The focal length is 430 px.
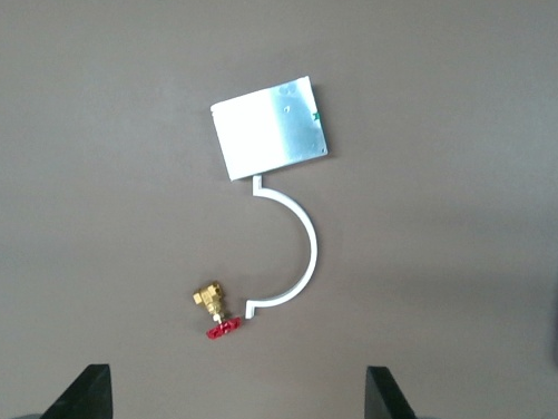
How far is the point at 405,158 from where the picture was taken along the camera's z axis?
576 mm

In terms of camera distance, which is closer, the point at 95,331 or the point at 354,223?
the point at 354,223

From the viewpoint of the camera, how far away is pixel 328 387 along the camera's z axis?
0.618 meters

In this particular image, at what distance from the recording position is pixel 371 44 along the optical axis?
56.7 centimetres

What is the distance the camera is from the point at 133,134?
0.609 metres

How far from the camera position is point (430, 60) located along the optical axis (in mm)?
561

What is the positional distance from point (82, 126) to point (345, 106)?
37.2 centimetres

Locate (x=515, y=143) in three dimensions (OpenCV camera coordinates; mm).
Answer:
(301, -84, 561)

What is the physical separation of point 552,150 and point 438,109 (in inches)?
6.00

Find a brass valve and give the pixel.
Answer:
(212, 308)

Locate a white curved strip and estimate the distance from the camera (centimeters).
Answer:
(313, 246), 58.2 centimeters

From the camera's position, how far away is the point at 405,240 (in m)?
0.586

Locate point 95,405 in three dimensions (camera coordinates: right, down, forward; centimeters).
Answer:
(-5.9, 6.3, 13.4)

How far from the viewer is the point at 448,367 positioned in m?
0.597

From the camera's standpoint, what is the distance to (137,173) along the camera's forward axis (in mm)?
614

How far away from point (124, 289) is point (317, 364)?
1.007ft

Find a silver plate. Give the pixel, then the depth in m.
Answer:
(271, 128), 0.554 m

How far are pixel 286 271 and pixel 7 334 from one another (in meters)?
0.460

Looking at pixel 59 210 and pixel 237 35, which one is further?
pixel 59 210
